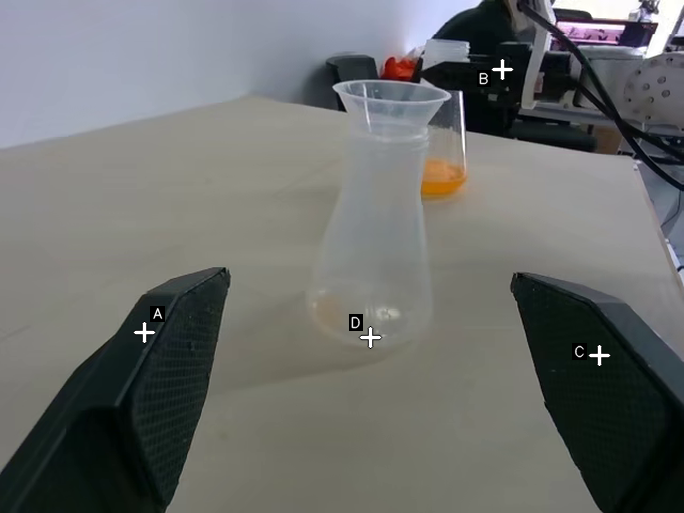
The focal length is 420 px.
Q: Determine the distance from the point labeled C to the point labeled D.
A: 8.0 inches
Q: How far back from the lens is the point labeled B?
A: 14.5 inches
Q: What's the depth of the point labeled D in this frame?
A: 10.6 inches
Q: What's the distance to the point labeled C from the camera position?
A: 2.7 inches
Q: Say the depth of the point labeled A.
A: 2.6 inches
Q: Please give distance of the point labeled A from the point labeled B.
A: 15.4 inches
